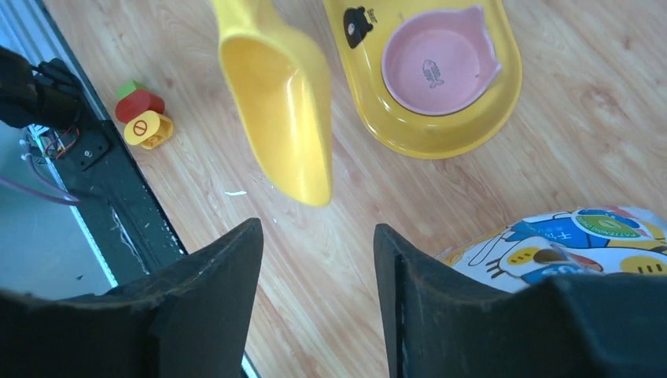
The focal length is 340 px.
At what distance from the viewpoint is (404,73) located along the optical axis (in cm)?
42.3

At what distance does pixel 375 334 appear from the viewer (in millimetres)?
429

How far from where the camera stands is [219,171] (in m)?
0.493

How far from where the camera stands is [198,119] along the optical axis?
507mm

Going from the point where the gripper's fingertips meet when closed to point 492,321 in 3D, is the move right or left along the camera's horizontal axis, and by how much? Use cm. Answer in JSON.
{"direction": "right", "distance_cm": 2.8}

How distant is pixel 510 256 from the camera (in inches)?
9.46

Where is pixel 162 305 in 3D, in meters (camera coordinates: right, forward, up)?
(-0.032, 0.064, -0.022)

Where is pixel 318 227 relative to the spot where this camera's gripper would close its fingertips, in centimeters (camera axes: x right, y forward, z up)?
(-0.9, 30.6, -3.7)

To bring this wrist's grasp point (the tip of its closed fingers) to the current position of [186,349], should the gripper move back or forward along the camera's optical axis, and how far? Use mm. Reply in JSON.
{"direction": "back", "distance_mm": 76}

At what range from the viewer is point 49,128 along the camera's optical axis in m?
0.565

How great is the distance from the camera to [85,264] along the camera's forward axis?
0.525 meters

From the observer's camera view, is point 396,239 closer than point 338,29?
Yes

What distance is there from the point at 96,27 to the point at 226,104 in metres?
0.289

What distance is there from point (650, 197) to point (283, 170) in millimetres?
424

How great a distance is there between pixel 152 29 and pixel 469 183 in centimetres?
53.7

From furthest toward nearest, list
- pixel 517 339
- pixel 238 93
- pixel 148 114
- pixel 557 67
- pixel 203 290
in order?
pixel 148 114
pixel 557 67
pixel 238 93
pixel 203 290
pixel 517 339

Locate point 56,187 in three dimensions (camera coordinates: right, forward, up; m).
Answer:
(-0.447, 0.545, -0.001)

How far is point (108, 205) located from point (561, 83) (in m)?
0.660

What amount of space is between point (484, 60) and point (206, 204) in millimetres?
416

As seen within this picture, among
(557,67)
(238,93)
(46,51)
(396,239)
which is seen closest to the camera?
(396,239)

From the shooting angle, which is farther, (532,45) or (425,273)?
(532,45)

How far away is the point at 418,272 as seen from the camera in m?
0.087

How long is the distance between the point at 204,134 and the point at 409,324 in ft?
1.580

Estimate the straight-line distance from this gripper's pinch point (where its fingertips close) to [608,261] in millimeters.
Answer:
216

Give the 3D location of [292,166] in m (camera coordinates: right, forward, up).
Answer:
(-0.024, 0.216, 0.013)

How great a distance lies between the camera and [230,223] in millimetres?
483
